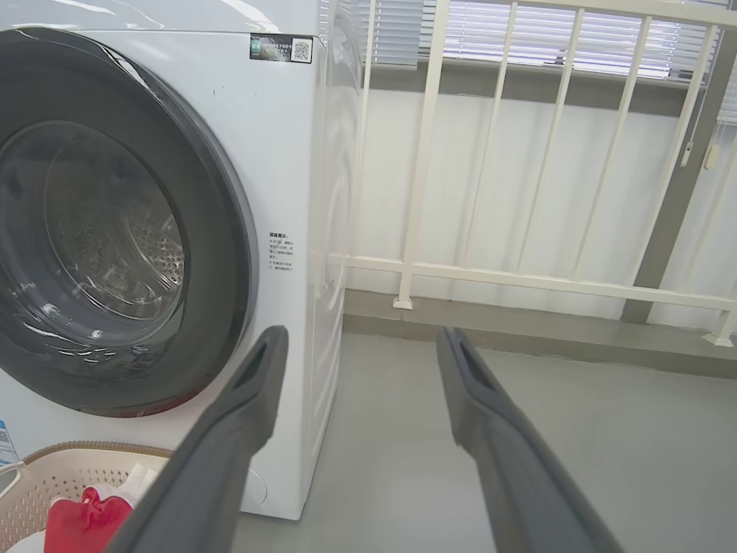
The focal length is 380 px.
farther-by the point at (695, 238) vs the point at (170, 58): 1.04m.
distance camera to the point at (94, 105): 0.41m.
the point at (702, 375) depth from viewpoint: 1.30m.
